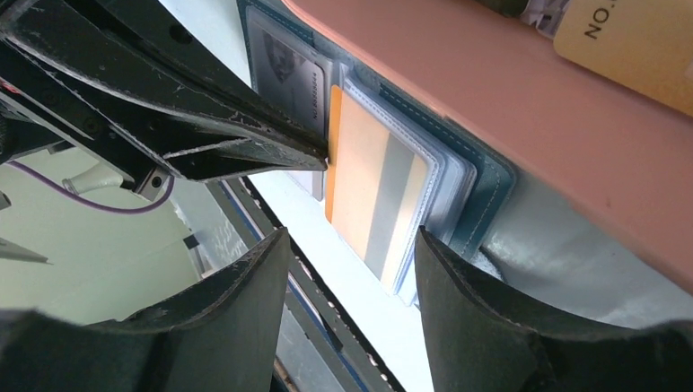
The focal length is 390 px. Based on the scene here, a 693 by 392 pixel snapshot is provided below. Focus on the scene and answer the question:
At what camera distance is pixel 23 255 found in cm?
90.7

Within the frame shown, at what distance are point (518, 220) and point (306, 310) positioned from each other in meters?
0.278

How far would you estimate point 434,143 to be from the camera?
4.87 inches

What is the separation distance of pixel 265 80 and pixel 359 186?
0.252 ft

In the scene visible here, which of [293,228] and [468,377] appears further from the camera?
[293,228]

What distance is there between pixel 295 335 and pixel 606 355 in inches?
17.78

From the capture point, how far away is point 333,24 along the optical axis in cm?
8.4

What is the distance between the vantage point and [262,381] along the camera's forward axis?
0.107 meters

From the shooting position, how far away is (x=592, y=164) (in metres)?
0.060

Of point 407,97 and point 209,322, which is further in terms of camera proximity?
point 407,97

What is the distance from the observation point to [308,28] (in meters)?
0.156

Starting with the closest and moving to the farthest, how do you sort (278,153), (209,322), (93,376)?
(93,376)
(209,322)
(278,153)

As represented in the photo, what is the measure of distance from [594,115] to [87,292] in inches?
73.41

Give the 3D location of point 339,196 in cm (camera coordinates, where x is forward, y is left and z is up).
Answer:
(18.6, 0.3, 0.0)

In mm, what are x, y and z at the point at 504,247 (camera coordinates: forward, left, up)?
(132, -54, -18)

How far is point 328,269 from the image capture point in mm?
282

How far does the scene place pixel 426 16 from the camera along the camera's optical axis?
3.41 inches
